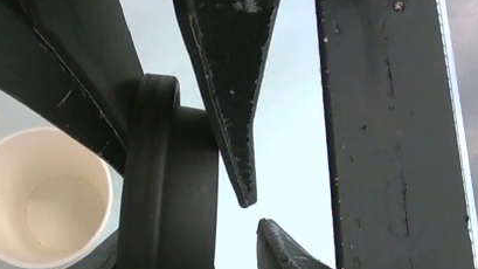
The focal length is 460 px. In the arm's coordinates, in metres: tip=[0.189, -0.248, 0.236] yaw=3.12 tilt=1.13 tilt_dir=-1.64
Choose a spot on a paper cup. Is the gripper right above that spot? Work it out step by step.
Paper cup: pixel (40, 188)
Going straight down, the gripper lands at: (198, 232)
Offset right in the image ≈ -0.110 m
Offset up in the image ≈ 0.062 m
Image right, in the arm's axes = (cos(yaw), sin(yaw)) = (cos(3.12), sin(3.12)) = (-1.000, 0.022)
Image up, in the arm's axes = (-sin(yaw), cos(yaw)) = (-0.022, -1.000)
Move = offset right * image right + offset up * image up = -0.110 * (-1.000, 0.022) + 0.062 * (-0.022, -1.000) = (0.109, -0.064) m
Goal = tip + move = (0.189, -0.248) + (0.109, -0.064) = (0.298, -0.312) m
Length of the move = sqrt(0.109^2 + (-0.064)^2) = 0.126 m
Lined up (within 0.02 m)? 0.126 >= 0.02, so no
